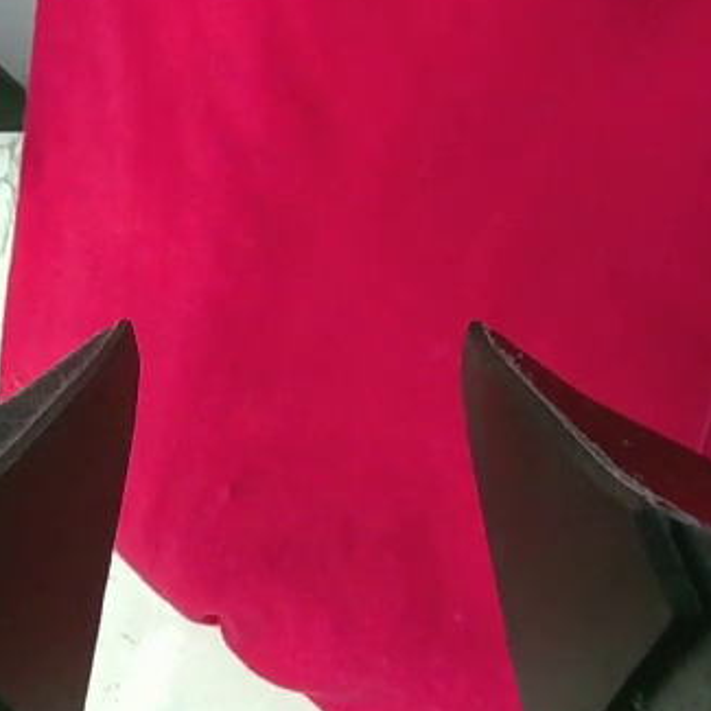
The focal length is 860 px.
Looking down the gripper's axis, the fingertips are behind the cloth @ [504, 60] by 64 mm.
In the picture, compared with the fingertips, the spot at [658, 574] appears lower.
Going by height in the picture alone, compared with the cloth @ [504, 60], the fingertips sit lower.
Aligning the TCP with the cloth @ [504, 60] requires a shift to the right.
